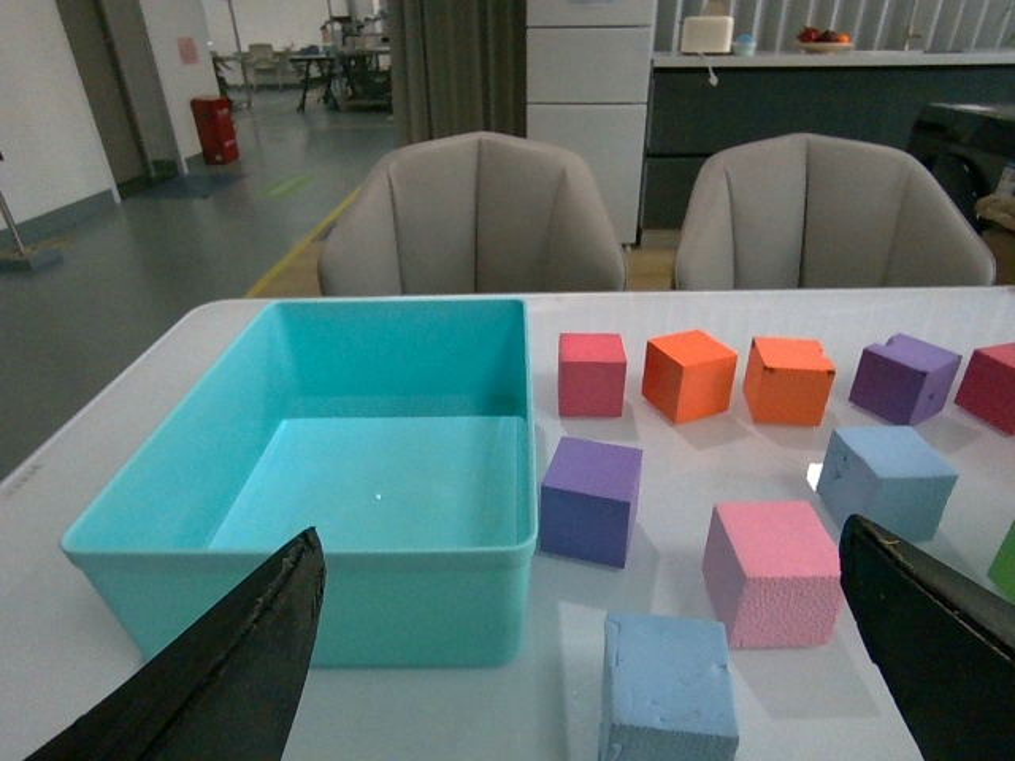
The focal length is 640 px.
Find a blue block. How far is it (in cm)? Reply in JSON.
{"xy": [668, 685], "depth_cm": 28.5}
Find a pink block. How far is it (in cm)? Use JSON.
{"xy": [769, 566], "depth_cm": 34.5}
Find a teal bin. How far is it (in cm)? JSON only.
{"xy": [368, 420], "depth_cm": 59.3}
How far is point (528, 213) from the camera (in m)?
1.023
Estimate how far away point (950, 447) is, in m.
0.549
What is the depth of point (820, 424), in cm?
58.0
